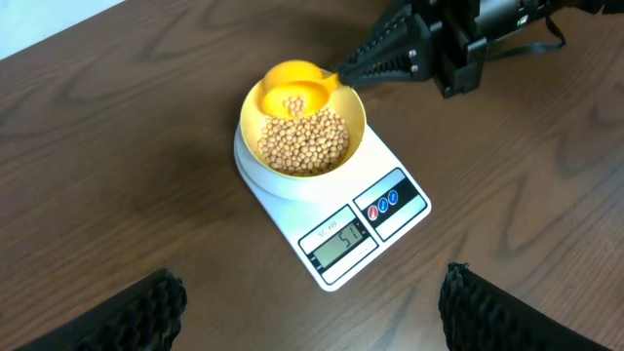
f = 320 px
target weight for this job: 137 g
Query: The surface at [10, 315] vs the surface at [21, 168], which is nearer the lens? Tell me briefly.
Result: the surface at [10, 315]
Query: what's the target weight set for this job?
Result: the target weight is 137 g.
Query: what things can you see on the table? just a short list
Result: a digital scale, a bowl of round beige beans and a yellow scoop
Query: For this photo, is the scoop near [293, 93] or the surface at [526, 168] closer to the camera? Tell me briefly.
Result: The scoop near [293, 93], I think.
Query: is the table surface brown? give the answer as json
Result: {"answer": "yes"}
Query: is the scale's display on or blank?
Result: the scale's display is on and showing a number.
